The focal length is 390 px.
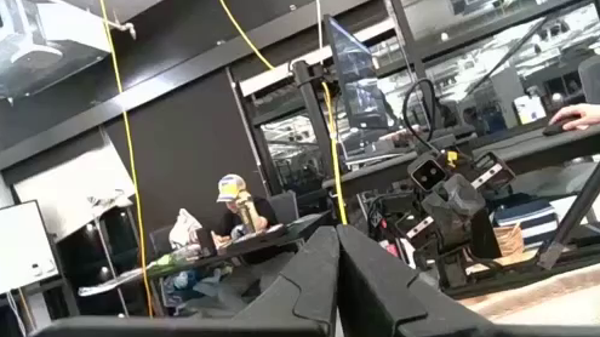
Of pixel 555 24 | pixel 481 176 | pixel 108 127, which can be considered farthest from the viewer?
pixel 108 127

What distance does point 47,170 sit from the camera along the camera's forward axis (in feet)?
13.773

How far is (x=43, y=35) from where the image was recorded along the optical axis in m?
3.077

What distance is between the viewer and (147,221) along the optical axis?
373.5 centimetres

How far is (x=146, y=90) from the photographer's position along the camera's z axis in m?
3.733

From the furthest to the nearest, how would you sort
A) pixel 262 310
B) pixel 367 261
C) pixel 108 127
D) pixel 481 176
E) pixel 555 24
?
pixel 108 127, pixel 555 24, pixel 481 176, pixel 367 261, pixel 262 310

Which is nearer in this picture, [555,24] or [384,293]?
[384,293]

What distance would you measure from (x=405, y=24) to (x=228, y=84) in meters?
1.577

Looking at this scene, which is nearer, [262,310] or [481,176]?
[262,310]

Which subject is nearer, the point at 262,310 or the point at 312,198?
the point at 262,310

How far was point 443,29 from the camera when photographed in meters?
3.208

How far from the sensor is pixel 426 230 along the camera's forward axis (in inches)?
23.20

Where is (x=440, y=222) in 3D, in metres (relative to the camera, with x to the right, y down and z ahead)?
(0.209, 0.081, 0.586)

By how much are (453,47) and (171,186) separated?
2721 mm

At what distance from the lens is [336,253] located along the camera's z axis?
86mm

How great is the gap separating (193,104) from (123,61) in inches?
35.91

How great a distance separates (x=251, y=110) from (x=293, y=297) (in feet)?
11.455

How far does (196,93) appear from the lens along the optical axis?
3.607m

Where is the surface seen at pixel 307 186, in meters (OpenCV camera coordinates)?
(0.058, 0.151, 3.338)

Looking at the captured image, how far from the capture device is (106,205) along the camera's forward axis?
394.0 centimetres

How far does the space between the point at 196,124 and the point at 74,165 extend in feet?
5.197

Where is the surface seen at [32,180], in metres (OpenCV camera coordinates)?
(-2.988, 0.129, 4.271)

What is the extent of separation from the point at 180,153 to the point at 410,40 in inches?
88.22
